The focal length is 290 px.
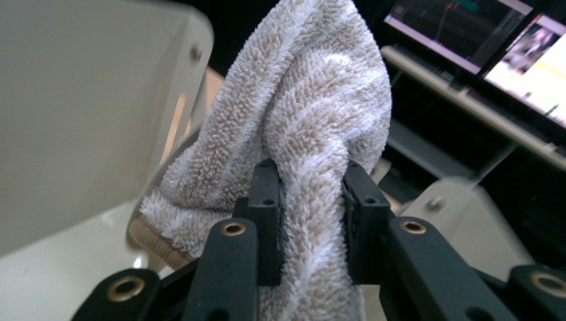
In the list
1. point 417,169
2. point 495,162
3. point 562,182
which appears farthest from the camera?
point 417,169

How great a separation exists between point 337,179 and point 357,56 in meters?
0.04

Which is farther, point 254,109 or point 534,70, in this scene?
point 534,70

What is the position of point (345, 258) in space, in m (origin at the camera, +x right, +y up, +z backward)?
(0.017, -0.026, -0.077)

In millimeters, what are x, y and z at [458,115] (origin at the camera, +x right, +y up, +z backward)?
(1138, 287, -1865)

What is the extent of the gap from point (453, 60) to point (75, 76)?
1.92 metres

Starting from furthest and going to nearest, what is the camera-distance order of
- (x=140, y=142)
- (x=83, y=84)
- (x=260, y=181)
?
(x=140, y=142)
(x=83, y=84)
(x=260, y=181)

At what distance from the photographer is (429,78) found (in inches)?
58.98

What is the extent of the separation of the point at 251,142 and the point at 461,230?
150 mm

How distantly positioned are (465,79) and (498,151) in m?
0.51

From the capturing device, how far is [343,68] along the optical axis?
0.09 m

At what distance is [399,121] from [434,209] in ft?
6.67

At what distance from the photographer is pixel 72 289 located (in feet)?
0.62

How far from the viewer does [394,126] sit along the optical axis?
2054 millimetres

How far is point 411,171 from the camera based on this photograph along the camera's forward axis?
220.1 centimetres

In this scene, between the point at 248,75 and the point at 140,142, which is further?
the point at 140,142

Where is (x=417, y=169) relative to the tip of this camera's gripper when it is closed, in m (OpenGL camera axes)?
(1.004, -0.061, -2.064)

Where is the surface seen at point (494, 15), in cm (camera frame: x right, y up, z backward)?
(111.3, 75.9, -151.1)

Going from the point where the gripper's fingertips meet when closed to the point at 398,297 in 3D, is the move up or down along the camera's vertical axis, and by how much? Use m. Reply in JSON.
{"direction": "down", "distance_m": 0.025}

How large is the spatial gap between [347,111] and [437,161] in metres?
2.13

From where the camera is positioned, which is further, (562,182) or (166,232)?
(562,182)

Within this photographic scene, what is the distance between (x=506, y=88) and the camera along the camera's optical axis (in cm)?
159.4

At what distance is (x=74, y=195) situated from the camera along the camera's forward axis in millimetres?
200

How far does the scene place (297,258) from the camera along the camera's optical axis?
7.6 cm

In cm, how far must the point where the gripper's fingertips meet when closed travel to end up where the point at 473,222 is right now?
12.4

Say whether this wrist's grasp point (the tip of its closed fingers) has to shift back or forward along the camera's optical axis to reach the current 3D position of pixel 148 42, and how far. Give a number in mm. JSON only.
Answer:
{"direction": "forward", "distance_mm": 57}

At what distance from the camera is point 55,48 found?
5.25 inches
